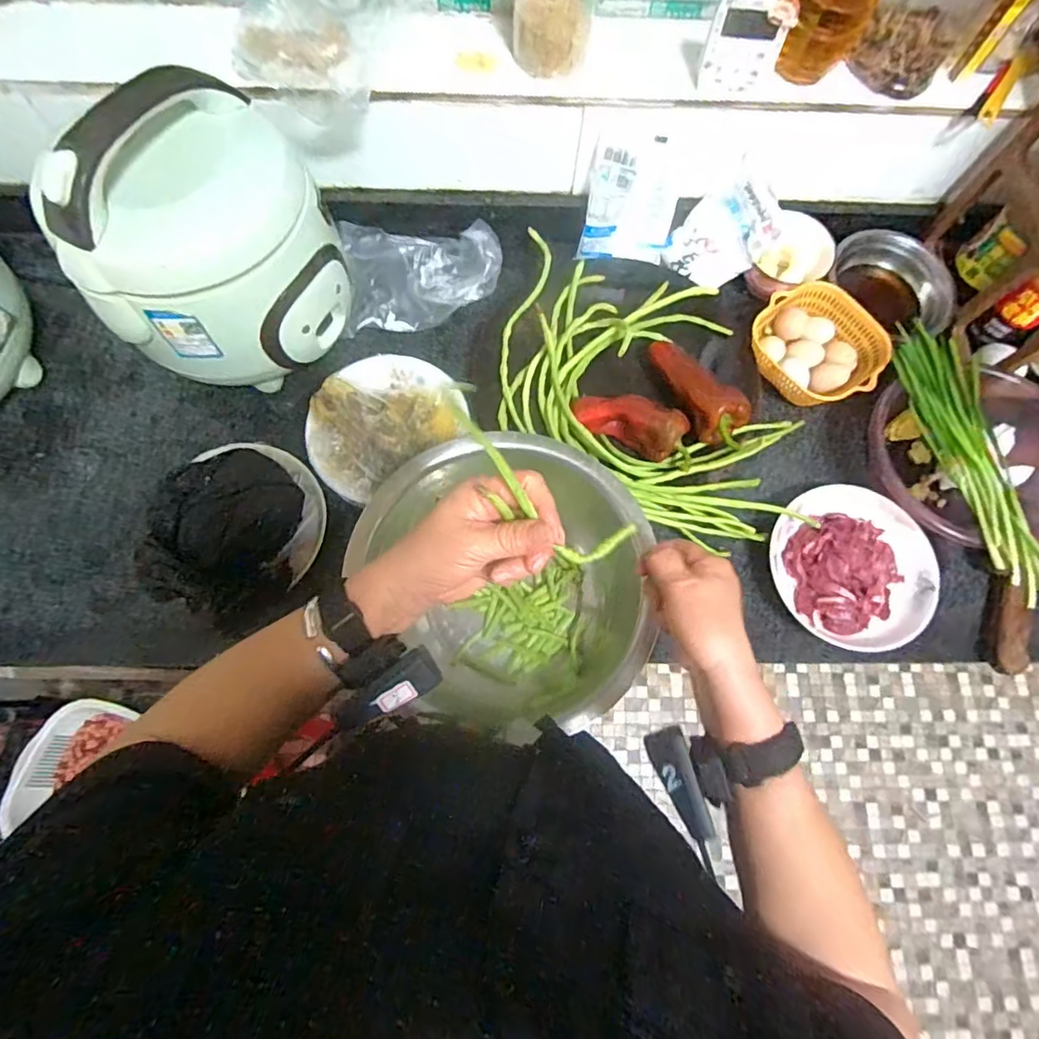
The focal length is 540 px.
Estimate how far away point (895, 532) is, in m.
0.602
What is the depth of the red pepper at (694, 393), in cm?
61.9
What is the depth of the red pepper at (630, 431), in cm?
60.2
